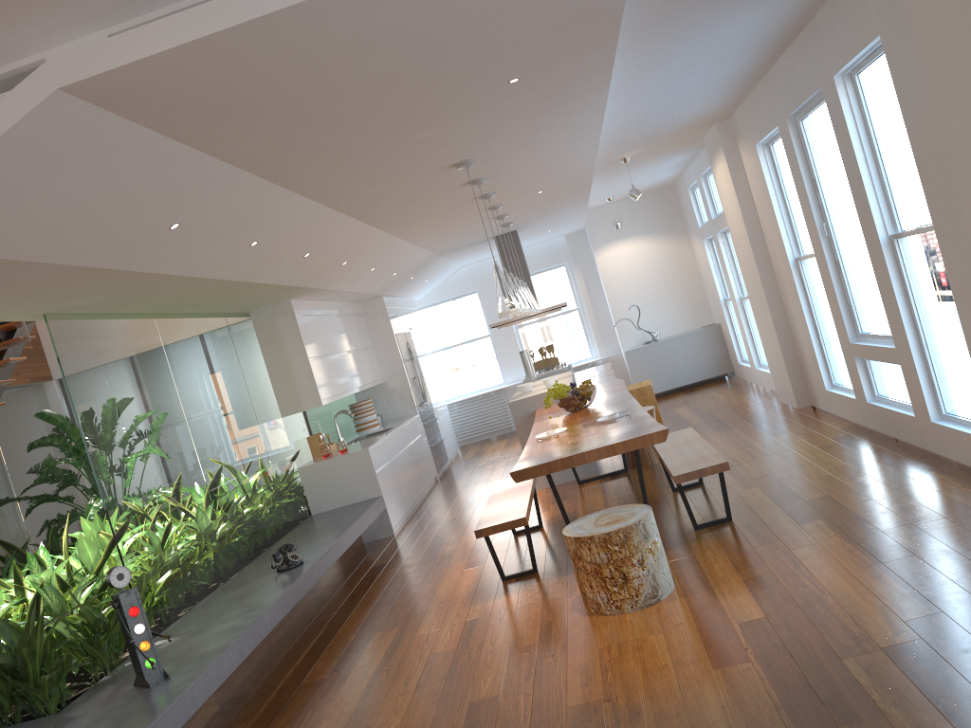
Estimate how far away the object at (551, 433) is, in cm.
557.0
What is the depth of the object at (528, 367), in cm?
941.1
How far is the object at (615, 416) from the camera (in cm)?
547.5
